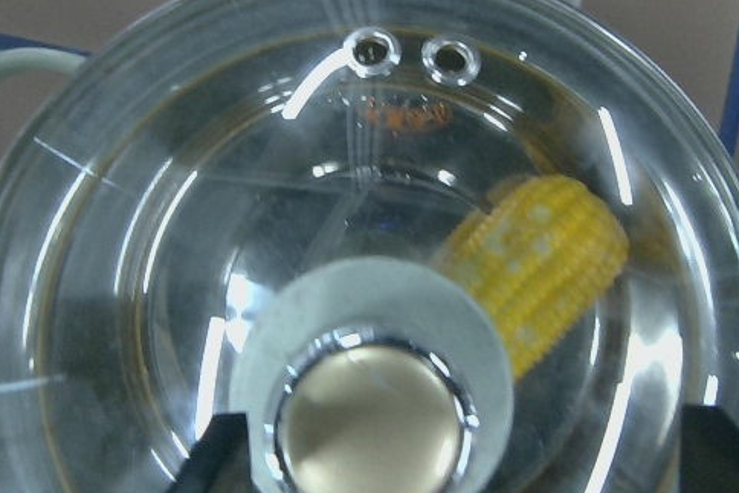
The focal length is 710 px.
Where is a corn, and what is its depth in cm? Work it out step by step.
Location: (538, 258)
Edges: (499, 203), (579, 318)
Size in the image = sqrt((579 - 499)**2 + (318 - 203)**2) = 140 px
True size ~ 5.1 cm
Distance from the camera = focal length * true size / size in the image = 710 * 5.1 / 140 = 25.9 cm
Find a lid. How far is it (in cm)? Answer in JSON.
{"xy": [390, 168], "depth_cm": 30.4}
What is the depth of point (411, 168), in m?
0.302
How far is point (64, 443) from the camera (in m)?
0.222
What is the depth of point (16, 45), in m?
0.342
